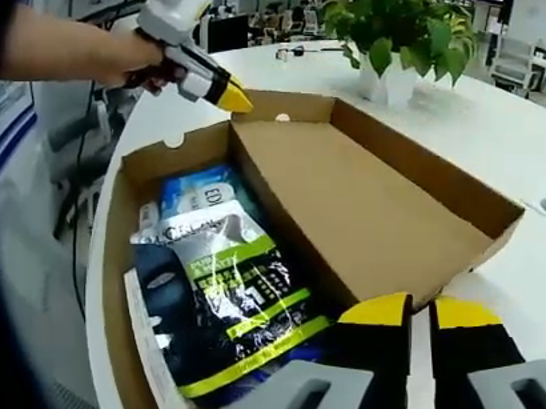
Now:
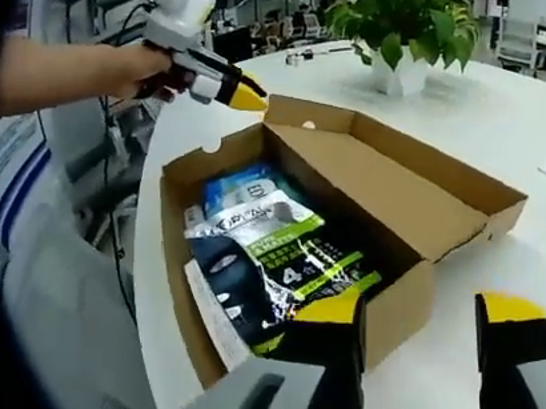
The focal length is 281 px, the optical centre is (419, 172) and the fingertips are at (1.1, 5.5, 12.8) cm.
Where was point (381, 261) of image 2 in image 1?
[329, 303]
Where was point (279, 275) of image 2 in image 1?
[215, 305]
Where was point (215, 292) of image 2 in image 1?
[149, 312]
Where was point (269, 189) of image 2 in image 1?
[227, 196]
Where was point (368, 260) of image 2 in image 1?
[314, 301]
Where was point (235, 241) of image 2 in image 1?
[176, 256]
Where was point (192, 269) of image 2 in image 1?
[131, 280]
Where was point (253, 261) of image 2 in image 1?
[190, 284]
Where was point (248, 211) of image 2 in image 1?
[198, 220]
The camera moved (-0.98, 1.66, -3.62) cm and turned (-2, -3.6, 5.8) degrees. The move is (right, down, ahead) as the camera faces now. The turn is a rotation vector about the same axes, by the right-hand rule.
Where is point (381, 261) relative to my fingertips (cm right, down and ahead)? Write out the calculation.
Same point in image 1: (329, 303)
Lens distortion: too large to triangulate
Depth by eye ≈ 19.5 cm
Right of the camera ≈ -2.7 cm
Down from the camera ≈ 6.5 cm
From the fingertips = (right, down, depth) - fingertips = (-2.7, 6.5, 19.5) - (1.1, 5.5, 12.8) = (-3.8, 1.0, 6.7) cm
Would the fingertips close on that exact spot? no
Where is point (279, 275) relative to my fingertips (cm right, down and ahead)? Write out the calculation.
Same point in image 1: (215, 305)
Lens distortion: too large to triangulate
Depth by eye ≈ 16.9 cm
Right of the camera ≈ -9.7 cm
Down from the camera ≈ 7.1 cm
From the fingertips = (right, down, depth) - fingertips = (-9.7, 7.1, 16.9) - (1.1, 5.5, 12.8) = (-10.8, 1.6, 4.1) cm
Would the fingertips close on that exact spot? no
